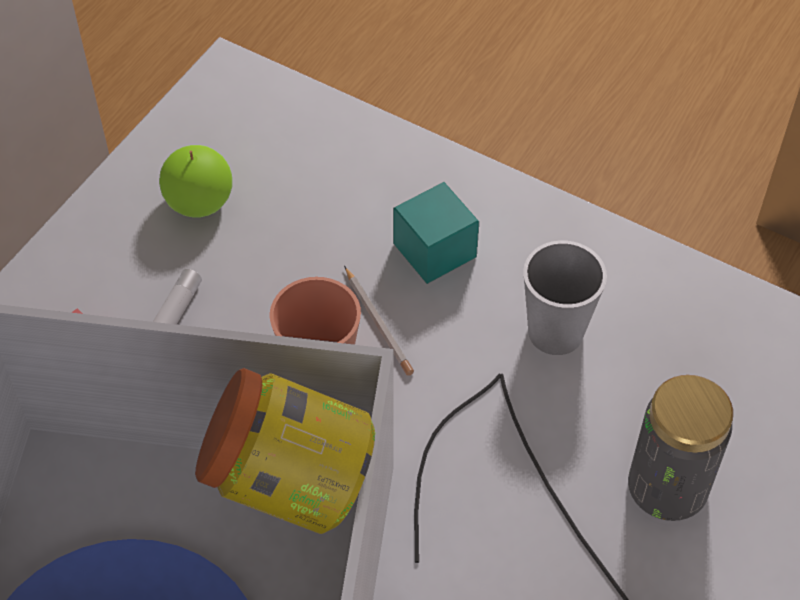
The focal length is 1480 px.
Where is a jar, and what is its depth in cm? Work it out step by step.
Pixel: (286, 450)
Edge pixels: (210, 420), (363, 481)
Span in the image = sqrt((363 - 210)^2 + (481 - 420)^2) = 165 px
Physical span: about 11.4 cm
Distance from the camera = focal length * physical span / span in the image = 1480 * 11.4 / 165 = 102.3 cm
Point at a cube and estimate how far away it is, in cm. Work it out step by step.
Pixel: (435, 232)
Edge pixels: (416, 196), (455, 268)
Span in the image = sqrt((455 - 416)^2 + (268 - 196)^2) = 82 px
Physical span: about 7.1 cm
Distance from the camera = focal length * physical span / span in the image = 1480 * 7.1 / 82 = 128.1 cm
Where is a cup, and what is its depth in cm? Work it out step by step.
Pixel: (561, 284)
Edge pixels: (535, 346), (578, 243)
Span in the image = sqrt((578 - 535)^2 + (346 - 243)^2) = 112 px
Physical span: about 9.5 cm
Distance from the camera = focal length * physical span / span in the image = 1480 * 9.5 / 112 = 125.5 cm
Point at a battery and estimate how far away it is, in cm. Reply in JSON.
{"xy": [179, 297], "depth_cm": 124.3}
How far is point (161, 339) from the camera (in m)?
1.049
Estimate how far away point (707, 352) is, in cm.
123.3
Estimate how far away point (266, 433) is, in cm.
93.5
